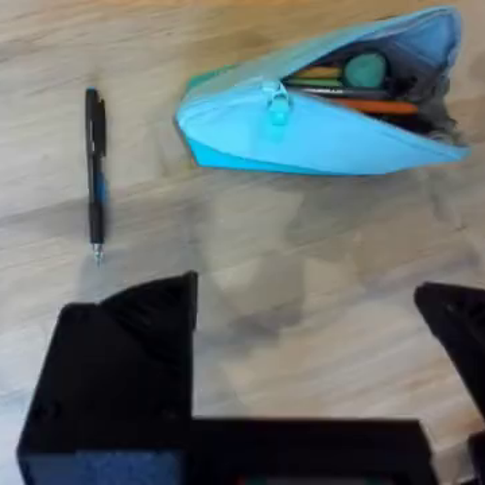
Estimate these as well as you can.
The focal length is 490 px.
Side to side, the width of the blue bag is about 11.4cm.
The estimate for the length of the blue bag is 23.2cm.
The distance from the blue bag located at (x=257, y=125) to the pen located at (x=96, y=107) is 13.6cm.
